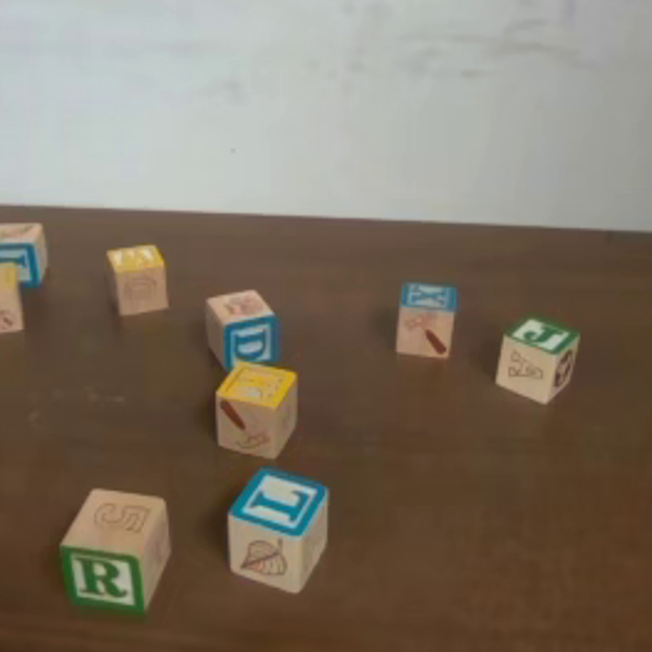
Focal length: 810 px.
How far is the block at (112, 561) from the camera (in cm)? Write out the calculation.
True span ≈ 4.3 cm
Opposite edges: (106, 609), (123, 494)
Apparent span = sqrt((123 - 106)^2 + (609 - 494)^2) = 116 px
Depth = focal length * true span / apparent span = 810 * 4.3 / 116 = 30.0 cm
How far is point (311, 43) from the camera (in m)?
0.567
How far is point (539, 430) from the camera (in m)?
0.401
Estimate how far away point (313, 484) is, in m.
0.319
